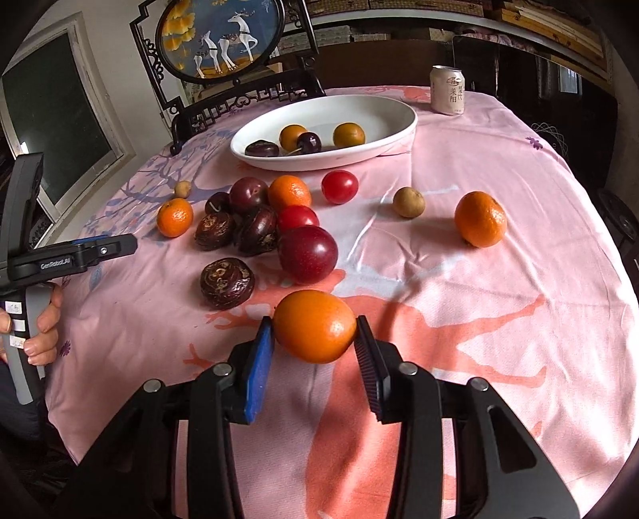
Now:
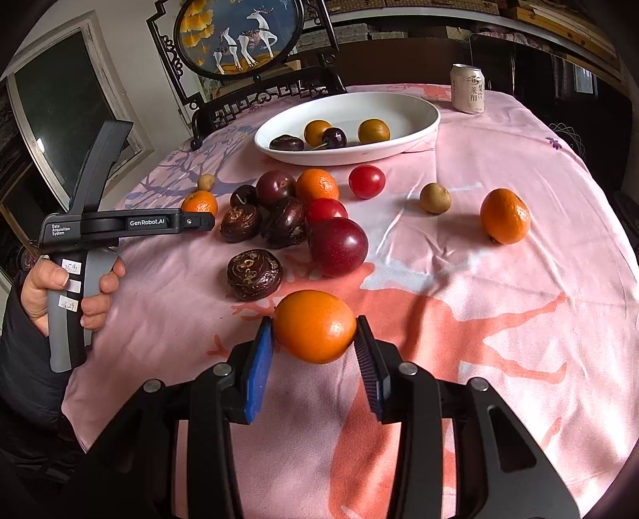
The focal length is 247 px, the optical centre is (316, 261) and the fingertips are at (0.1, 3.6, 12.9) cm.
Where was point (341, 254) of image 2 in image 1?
[310, 263]
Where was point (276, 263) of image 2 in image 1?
[248, 272]
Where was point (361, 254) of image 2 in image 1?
[330, 262]
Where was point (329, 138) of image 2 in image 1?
[304, 143]
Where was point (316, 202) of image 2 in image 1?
[287, 209]
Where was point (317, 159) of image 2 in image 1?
[291, 164]
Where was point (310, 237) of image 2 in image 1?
[280, 245]
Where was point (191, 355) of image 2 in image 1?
[168, 363]
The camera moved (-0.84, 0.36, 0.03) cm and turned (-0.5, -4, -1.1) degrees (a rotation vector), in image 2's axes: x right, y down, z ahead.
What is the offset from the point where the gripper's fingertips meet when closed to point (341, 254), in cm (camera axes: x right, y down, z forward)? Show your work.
In image 1: (310, 263)
Lens distortion: small
With the camera's turn undone = (310, 263) rotated by (0.5, 4, 1.1) degrees = (327, 261)
Disparity in x = 327 - 341 = -14 px
Pixels from centre = 327 - 316 = 11 px
Depth = (focal length * move right - pixels from centre * move ahead) / disparity = (247 * (-0.84) - 11 * 0.03) / (-14) = (-207.48 - 0.33) / (-14) = -207.81 / (-14) = 14.8 cm
Right of the camera = (x - centre x) * depth / focal length = (341 - 316) * 14.8 / 247 = 1.5 cm
Down from the camera = (y - centre y) * depth / focal length = (254 - 261) * 14.8 / 247 = -0.4 cm
From the fingertips = (right, down, depth) - fingertips = (1.5, -0.4, 14.8) - (0.1, 3.6, 12.9) = (1.4, -4.0, 1.9) cm
Between the fingers? no
